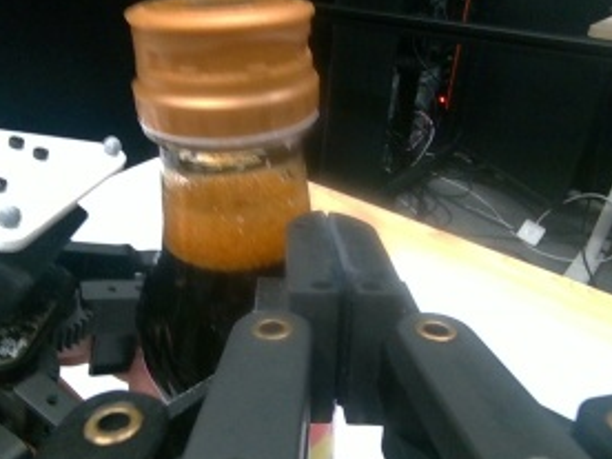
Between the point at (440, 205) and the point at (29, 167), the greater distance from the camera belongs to the point at (440, 205).
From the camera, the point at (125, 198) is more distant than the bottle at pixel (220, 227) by 15.7 in.
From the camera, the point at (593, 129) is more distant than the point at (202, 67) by 54.7 in.
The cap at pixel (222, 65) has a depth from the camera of 3.6 in.
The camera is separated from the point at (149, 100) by 3.9 in.
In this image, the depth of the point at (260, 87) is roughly 3.8 in.
